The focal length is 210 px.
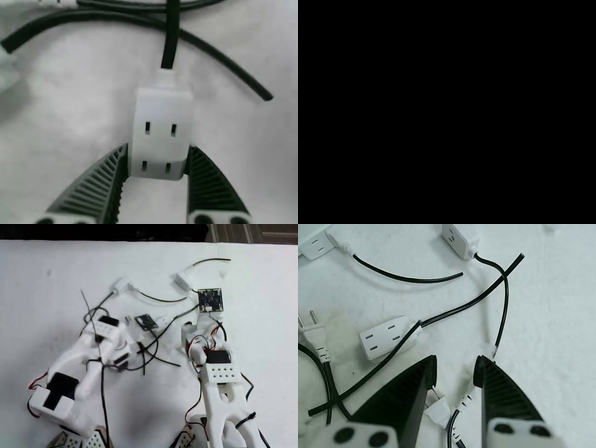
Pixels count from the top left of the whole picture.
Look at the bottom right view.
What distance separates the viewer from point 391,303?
224 mm

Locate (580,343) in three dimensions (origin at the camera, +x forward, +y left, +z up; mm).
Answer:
(214, -130, -7)

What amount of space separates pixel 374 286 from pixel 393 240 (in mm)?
64

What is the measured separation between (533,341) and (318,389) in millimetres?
212

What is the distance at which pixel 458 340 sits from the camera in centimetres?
21.2

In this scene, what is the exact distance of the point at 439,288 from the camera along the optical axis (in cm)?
23.1

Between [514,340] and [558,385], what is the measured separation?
0.059 metres

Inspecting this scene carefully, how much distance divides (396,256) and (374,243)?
0.108ft

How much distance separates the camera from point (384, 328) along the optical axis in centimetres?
19.4

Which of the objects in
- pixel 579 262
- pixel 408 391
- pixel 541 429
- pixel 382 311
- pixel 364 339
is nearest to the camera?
pixel 541 429

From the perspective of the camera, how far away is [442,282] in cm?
23.3

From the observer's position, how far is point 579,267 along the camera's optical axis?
0.243 meters

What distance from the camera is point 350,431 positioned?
0.238 ft

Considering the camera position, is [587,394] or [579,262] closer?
[587,394]

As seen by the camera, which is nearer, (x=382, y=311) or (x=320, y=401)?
(x=320, y=401)

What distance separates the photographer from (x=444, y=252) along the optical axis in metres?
0.246

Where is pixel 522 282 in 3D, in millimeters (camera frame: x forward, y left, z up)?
(235, -78, 59)
